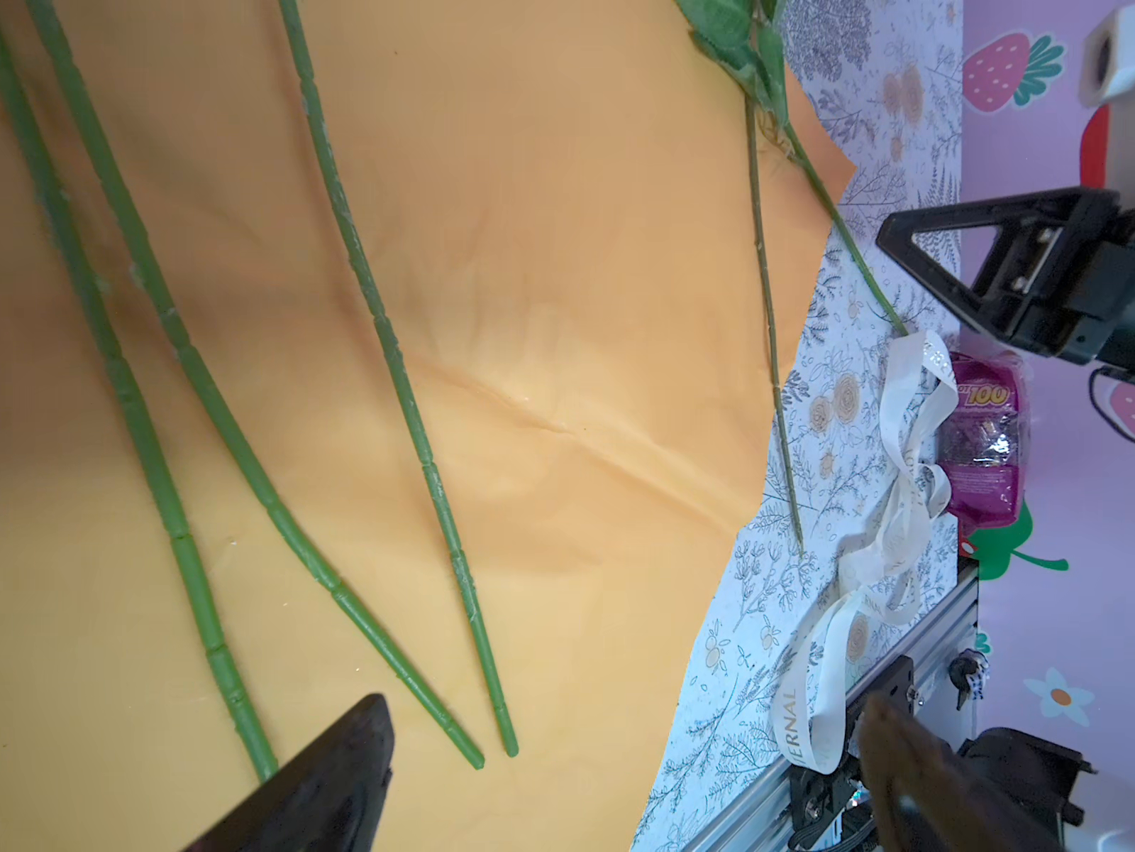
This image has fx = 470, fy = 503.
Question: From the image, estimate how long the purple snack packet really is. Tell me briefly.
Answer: That's around 15.5 cm.

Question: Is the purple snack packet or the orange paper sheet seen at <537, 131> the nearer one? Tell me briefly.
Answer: The orange paper sheet is closer.

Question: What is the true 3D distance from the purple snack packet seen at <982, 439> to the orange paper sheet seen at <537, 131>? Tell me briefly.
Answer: ~47.3 cm

